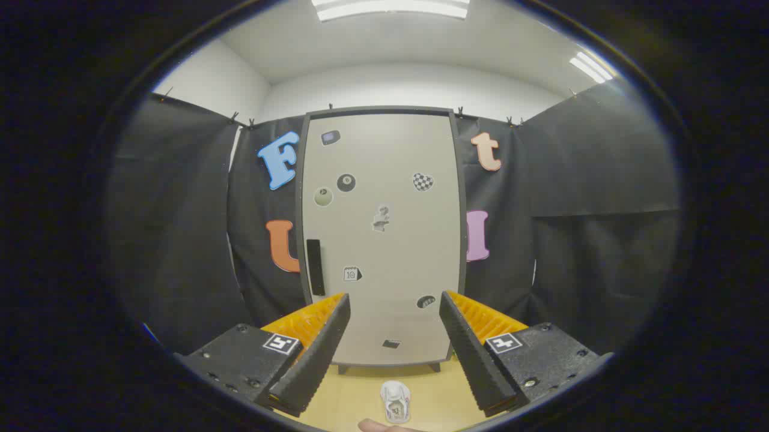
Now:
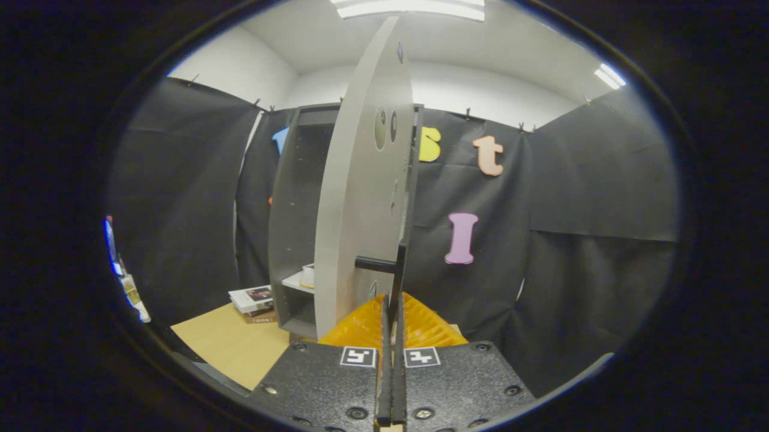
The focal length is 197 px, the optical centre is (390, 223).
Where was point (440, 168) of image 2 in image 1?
hidden
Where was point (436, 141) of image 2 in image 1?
hidden
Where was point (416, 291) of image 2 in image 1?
hidden
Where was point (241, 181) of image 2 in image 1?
[233, 205]
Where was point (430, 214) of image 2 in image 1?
hidden
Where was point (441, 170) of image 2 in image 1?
hidden
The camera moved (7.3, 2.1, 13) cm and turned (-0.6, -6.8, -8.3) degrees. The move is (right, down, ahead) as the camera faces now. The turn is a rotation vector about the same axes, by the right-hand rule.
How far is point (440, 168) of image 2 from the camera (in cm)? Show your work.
Match in image 1: hidden, so can't triangulate
Depth ≈ 98.6 cm
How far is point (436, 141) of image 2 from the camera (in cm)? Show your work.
Match in image 1: hidden, so can't triangulate
Depth ≈ 97.5 cm
